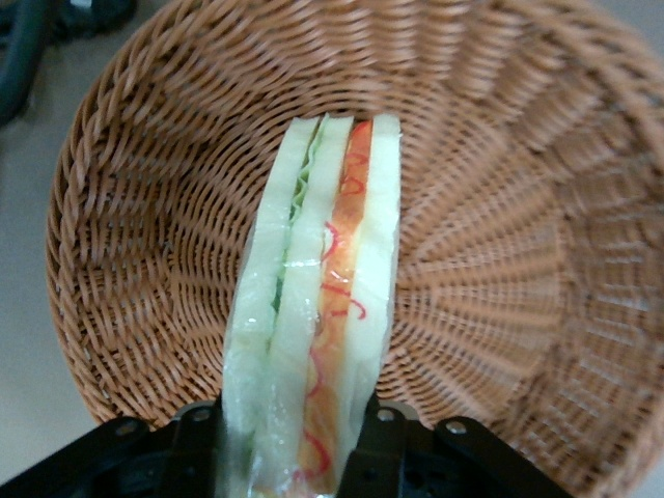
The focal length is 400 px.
So how far away from us is the sandwich in this picture? Answer in a sentence. Answer "n/a" if you can't see it. From the lens, the sandwich is about 13.2 centimeters away.
What is the distance between the camera and the basket weave at column 157, row 239? Answer in a sentence. Answer "n/a" if you can't see it. The basket weave at column 157, row 239 lies at roughly 22.3 centimeters from the camera.
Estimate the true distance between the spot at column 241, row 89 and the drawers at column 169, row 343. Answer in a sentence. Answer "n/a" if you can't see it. n/a
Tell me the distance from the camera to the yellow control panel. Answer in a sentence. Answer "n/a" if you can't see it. n/a
What distance separates the spot at column 489, row 241 from the spot at column 486, row 305? Answer in a sentence. The segment joining the spot at column 489, row 241 and the spot at column 486, row 305 has a length of 3.4 centimeters.
How far is the spot at column 508, row 277 from where the picture was taken? Answer in a sentence. The spot at column 508, row 277 sits 20.5 centimeters from the camera.
